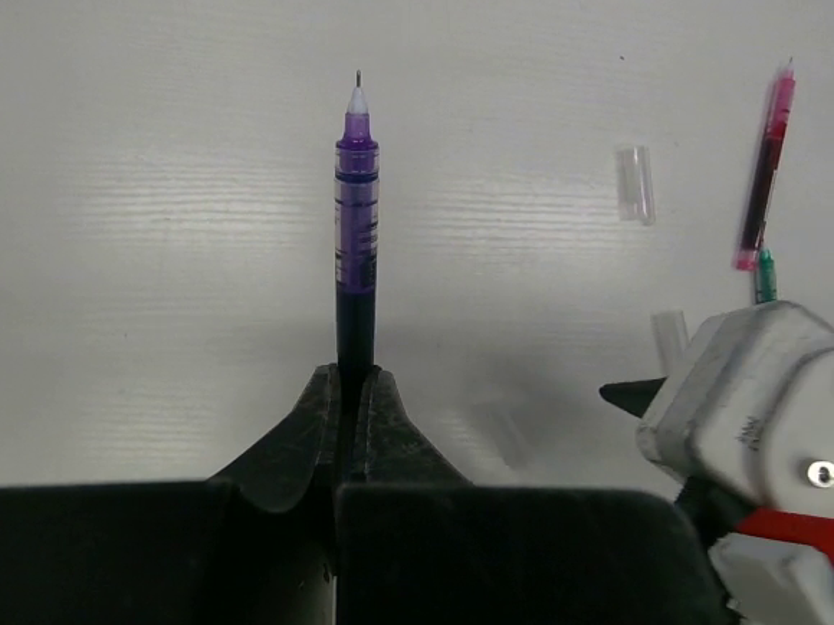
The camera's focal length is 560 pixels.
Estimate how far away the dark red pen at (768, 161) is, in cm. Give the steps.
True size ≈ 12.0 cm
Edge pixels: (744, 269), (790, 64)
Size in the image = sqrt((790 - 744)^2 + (269 - 64)^2) = 210 px
Distance = focal length * true size / size in the image = 560 * 12.0 / 210 = 32.0 cm
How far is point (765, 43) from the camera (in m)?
0.318
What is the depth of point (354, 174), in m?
0.116
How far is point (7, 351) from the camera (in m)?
0.274
